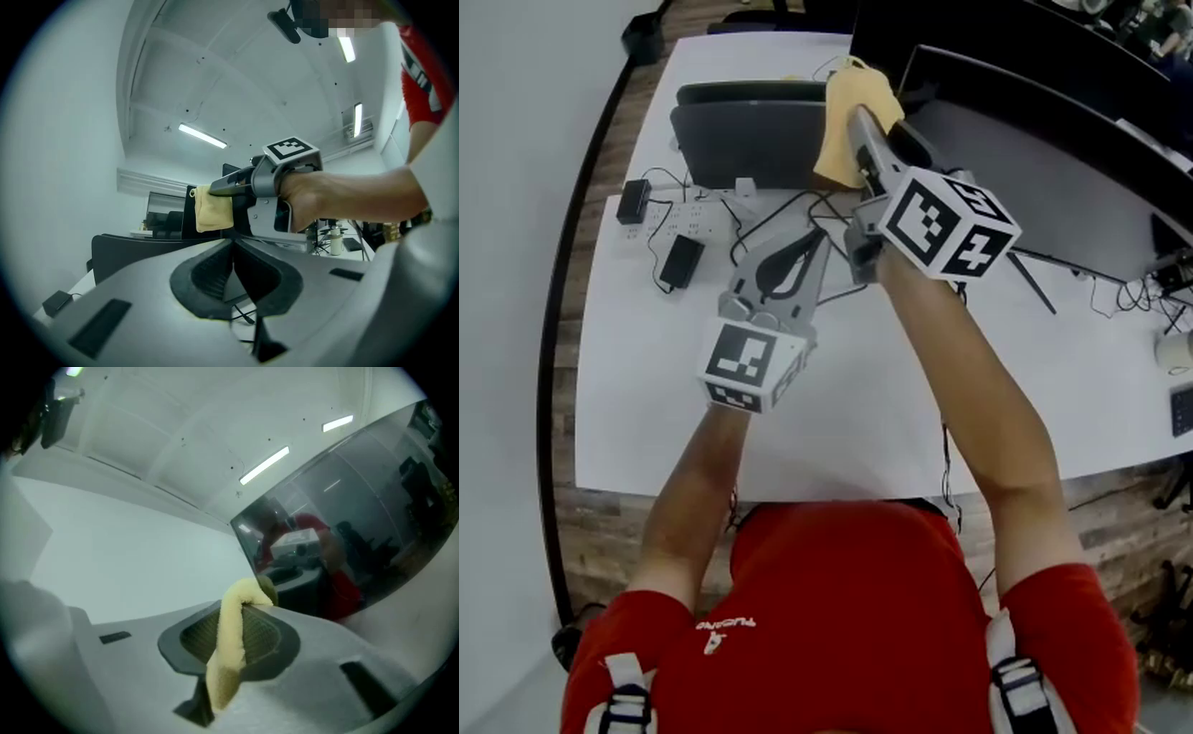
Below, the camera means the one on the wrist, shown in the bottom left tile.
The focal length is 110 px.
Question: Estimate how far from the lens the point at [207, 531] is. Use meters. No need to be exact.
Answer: 2.33 meters from the camera.

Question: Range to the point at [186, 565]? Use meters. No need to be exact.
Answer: 1.42 meters, roughly.

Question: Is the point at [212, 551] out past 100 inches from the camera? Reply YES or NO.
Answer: NO

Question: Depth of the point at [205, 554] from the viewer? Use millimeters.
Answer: Depth: 1855 millimeters.

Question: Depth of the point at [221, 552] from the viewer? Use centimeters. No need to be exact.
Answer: The camera is 234 centimeters from the point at [221, 552].

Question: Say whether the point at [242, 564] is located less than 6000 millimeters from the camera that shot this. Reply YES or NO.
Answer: YES

